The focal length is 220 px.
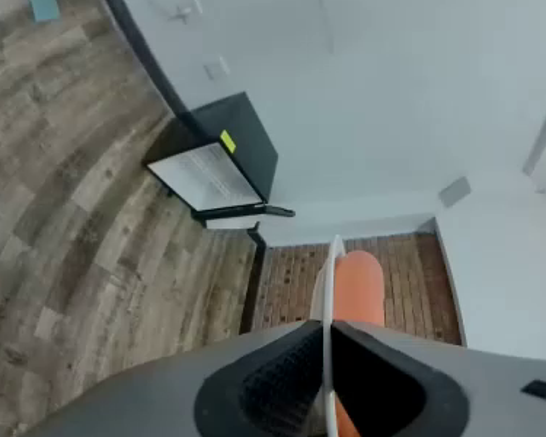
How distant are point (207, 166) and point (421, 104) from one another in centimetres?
103.5

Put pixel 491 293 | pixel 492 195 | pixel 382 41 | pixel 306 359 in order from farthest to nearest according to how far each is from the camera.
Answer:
pixel 492 195 → pixel 491 293 → pixel 382 41 → pixel 306 359

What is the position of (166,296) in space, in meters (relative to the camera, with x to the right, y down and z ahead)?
(-0.518, 0.368, 1.014)

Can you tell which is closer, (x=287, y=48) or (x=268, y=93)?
(x=287, y=48)

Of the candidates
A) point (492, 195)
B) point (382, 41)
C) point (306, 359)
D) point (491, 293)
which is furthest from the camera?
point (492, 195)

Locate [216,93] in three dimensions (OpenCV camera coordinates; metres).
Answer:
(-0.292, -0.594, 0.990)

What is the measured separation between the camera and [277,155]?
120.7 centimetres

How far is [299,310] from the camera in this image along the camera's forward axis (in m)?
1.37

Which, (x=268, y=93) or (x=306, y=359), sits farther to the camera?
(x=268, y=93)

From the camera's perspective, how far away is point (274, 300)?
1.49 metres

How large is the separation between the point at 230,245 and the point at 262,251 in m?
0.34

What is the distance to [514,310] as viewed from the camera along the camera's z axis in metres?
0.68

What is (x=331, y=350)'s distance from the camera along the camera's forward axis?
9.8 centimetres

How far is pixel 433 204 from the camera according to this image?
1.18 meters

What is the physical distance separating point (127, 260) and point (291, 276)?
1034mm

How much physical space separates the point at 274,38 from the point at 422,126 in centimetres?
79.9

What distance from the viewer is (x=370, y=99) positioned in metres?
0.85

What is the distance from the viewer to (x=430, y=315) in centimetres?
100.6

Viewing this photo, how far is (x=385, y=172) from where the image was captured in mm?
1171

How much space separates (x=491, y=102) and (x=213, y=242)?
1707 mm

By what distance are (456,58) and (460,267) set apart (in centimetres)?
108.4

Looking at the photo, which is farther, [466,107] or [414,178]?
[414,178]

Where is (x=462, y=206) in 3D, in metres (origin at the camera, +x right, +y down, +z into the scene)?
(1.171, -0.076, 1.054)
